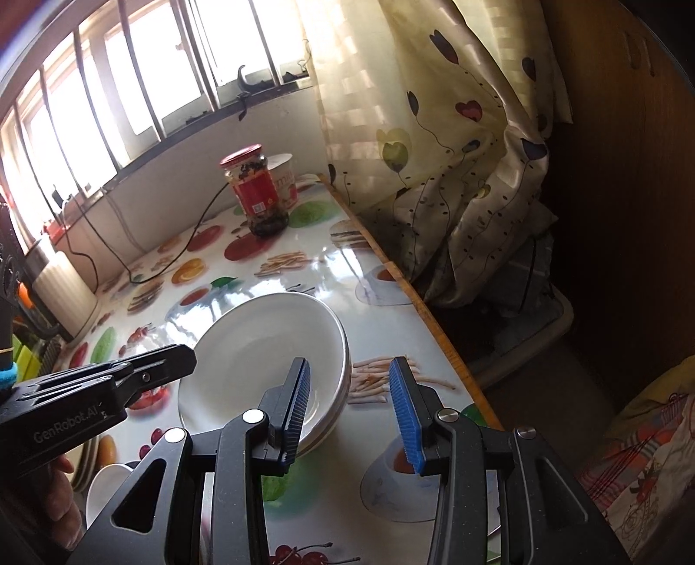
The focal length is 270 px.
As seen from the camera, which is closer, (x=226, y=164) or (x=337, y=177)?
(x=226, y=164)

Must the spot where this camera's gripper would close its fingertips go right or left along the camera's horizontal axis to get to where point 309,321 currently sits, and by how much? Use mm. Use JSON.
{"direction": "left", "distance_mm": 23}

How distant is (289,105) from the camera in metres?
0.455

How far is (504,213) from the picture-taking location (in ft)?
1.146

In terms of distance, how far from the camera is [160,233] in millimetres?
533

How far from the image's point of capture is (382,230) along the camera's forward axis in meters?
0.498

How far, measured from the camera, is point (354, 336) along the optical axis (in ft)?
0.733

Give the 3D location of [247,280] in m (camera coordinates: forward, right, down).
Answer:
(0.322, -0.126, -0.019)

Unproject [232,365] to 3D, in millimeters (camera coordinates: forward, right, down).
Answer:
(160, -75, 46)

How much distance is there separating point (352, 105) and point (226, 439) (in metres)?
0.465

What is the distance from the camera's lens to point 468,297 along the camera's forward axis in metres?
0.452

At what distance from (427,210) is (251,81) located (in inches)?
19.32

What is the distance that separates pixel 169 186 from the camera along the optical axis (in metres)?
0.477

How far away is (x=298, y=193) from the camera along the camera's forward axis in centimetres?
49.6

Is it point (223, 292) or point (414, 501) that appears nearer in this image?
point (414, 501)

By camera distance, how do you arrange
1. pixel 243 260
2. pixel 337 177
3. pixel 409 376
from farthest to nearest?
pixel 337 177 → pixel 243 260 → pixel 409 376

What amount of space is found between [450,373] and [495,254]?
30.5cm

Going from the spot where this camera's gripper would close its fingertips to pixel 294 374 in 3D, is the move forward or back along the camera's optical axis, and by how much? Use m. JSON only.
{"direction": "back", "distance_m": 0.026}

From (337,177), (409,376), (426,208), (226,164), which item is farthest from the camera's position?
(337,177)

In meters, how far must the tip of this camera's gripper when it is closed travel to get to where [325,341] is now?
0.024

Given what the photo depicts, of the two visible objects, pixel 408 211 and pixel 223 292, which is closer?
pixel 223 292

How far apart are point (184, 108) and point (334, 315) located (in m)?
0.652

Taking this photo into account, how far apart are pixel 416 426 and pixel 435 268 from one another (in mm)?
422

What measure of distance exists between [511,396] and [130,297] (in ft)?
2.939

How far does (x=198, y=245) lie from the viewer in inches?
17.99

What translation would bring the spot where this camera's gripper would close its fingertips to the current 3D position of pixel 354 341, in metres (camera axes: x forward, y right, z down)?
(0.090, 0.005, 0.001)

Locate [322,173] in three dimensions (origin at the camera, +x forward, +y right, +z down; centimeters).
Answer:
(56.7, -5.7, -28.1)
